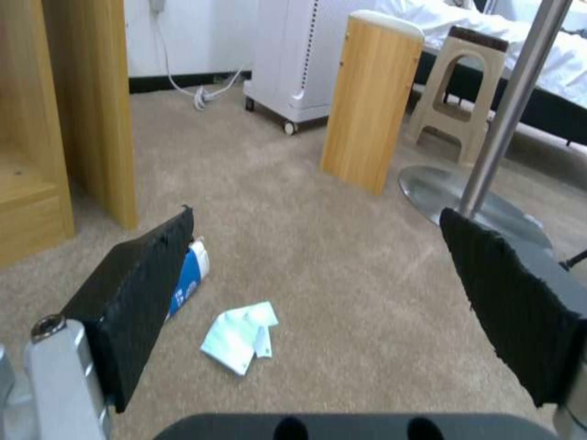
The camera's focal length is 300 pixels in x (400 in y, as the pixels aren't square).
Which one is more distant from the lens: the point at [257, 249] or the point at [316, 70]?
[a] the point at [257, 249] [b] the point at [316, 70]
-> [b] the point at [316, 70]
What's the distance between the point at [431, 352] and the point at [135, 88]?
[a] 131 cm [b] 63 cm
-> [a] 131 cm
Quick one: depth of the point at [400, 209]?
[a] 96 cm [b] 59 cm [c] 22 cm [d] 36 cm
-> [a] 96 cm
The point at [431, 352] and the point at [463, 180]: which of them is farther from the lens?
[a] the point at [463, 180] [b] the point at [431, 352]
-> [a] the point at [463, 180]
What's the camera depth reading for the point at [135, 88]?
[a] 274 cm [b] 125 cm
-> [b] 125 cm
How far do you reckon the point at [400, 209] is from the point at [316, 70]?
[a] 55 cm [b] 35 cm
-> [a] 55 cm
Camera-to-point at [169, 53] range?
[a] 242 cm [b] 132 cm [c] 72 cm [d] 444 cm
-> [b] 132 cm
